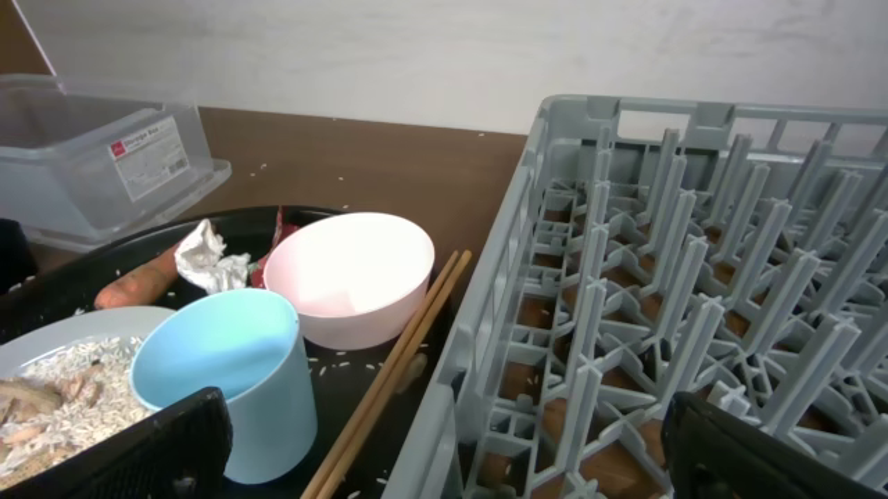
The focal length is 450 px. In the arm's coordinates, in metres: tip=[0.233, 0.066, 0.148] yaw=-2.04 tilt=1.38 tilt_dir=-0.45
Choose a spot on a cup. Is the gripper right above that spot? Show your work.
Cup: pixel (226, 345)
Going straight down, the gripper lands: below the image
Offset right in the image ≈ -0.123 m
Offset up in the image ≈ 0.109 m
Image right, in the arm's axes = (cos(yaw), sin(yaw)) = (cos(-2.04), sin(-2.04)) = (-0.452, -0.892)
Image up, in the arm's axes = (-sin(yaw), cos(yaw)) = (0.892, -0.452)
Move = offset right × image right + offset up × image up = -0.123 × (-0.452, -0.892) + 0.109 × (0.892, -0.452) = (0.153, 0.060) m
Goal = tip + move = (0.233, 0.066) + (0.153, 0.060) = (0.386, 0.126) m
Length of the move = √(0.153² + 0.060²) = 0.164 m
Lined up (within 0.02 m)? 0.164 ≥ 0.02, so no
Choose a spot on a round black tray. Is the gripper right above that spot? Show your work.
Round black tray: pixel (50, 297)
Going straight down, the gripper lands: below the image
Offset right in the image ≈ -0.333 m
Offset up in the image ≈ 0.215 m
Image right, in the arm's axes = (cos(yaw), sin(yaw)) = (cos(-2.04), sin(-2.04)) = (-0.452, -0.892)
Image up, in the arm's axes = (-sin(yaw), cos(yaw)) = (0.892, -0.452)
Move = offset right × image right + offset up × image up = -0.333 × (-0.452, -0.892) + 0.215 × (0.892, -0.452) = (0.342, 0.200) m
Goal = tip + move = (0.233, 0.066) + (0.342, 0.200) = (0.575, 0.266) m
Length of the move = √(0.342² + 0.200²) = 0.396 m
Lined up (within 0.02 m)? 0.396 ≥ 0.02, so no
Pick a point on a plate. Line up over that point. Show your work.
Plate: pixel (118, 323)
Going straight down, the gripper lands: below the image
Offset right in the image ≈ -0.243 m
Offset up in the image ≈ 0.173 m
Image right, in the arm's axes = (cos(yaw), sin(yaw)) = (cos(-2.04), sin(-2.04)) = (-0.452, -0.892)
Image up, in the arm's axes = (-sin(yaw), cos(yaw)) = (0.892, -0.452)
Move = offset right × image right + offset up × image up = -0.243 × (-0.452, -0.892) + 0.173 × (0.892, -0.452) = (0.264, 0.139) m
Goal = tip + move = (0.233, 0.066) + (0.264, 0.139) = (0.497, 0.205) m
Length of the move = √(0.264² + 0.139²) = 0.298 m
Lined up to begin with (within 0.02 m)? 0.298 ≥ 0.02, so no
